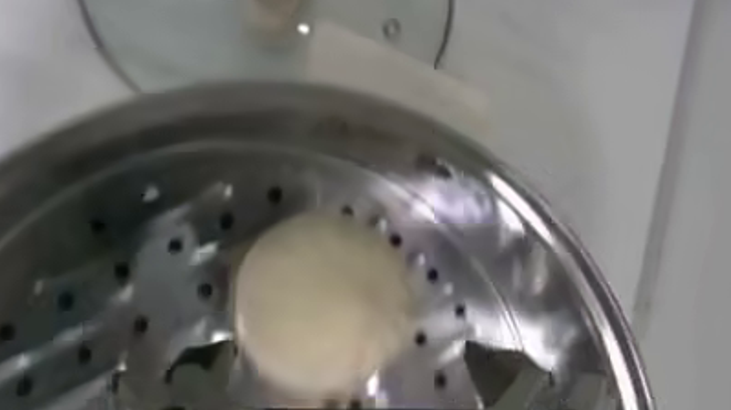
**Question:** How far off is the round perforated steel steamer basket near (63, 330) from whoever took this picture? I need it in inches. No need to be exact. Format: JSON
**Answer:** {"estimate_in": 10}

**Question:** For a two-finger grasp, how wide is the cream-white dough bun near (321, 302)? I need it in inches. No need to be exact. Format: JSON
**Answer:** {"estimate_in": 3}

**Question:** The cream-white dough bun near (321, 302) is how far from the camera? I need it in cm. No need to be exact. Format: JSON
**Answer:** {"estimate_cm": 23}

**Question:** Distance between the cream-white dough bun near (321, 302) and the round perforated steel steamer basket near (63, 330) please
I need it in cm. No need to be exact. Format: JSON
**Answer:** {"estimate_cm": 11}

